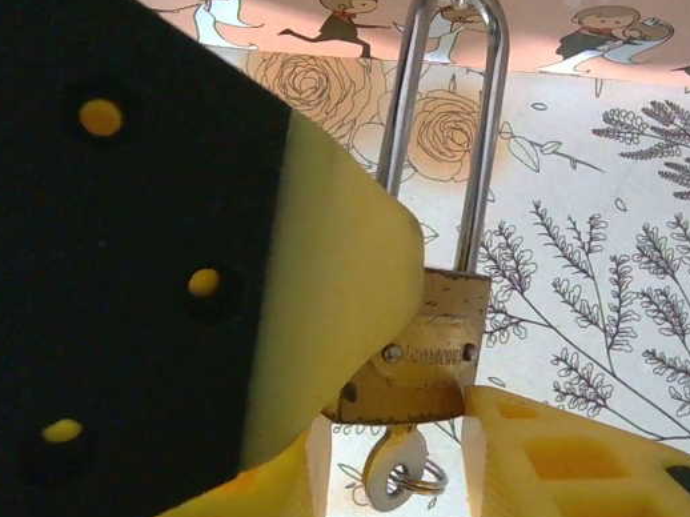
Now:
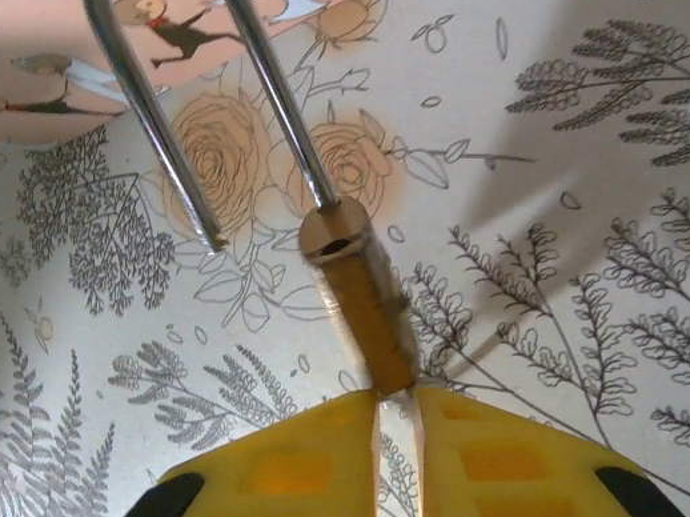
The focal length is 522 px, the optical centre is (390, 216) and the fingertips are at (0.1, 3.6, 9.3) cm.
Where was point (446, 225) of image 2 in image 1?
[531, 198]
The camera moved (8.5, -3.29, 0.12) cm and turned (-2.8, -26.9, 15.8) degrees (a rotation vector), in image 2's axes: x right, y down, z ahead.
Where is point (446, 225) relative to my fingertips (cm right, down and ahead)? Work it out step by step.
Same point in image 1: (531, 198)
Lens distortion: small
Without the rotation = (531, 198) rotated by (2.8, 26.9, -15.8) degrees = (839, 73)
Disparity in x = 839 − 446 = 393 px
Pixels from centre = 839 − 390 = 449 px
Depth = (focal length × move right − pixels from centre × move ahead) ÷ disparity = (522 × 8.5 − 449 × 0.12) ÷ 393 = (4437 − 53.88) ÷ 393 = 4383.12 ÷ 393 = 11.2 cm
Right of the camera = (x − centre x) × depth ÷ focal length = (446 − 390) × 11.2 ÷ 522 = 1.2 cm
Down from the camera = (y − centre y) × depth ÷ focal length = (225 − 216) × 11.2 ÷ 522 = 0.2 cm
From the fingertips = (right, down, depth) − fingertips = (1.2, 0.2, 11.2) − (0.1, 3.6, 9.3) = (1.1, -3.4, 1.9) cm
Would the fingertips close on that exact spot? no
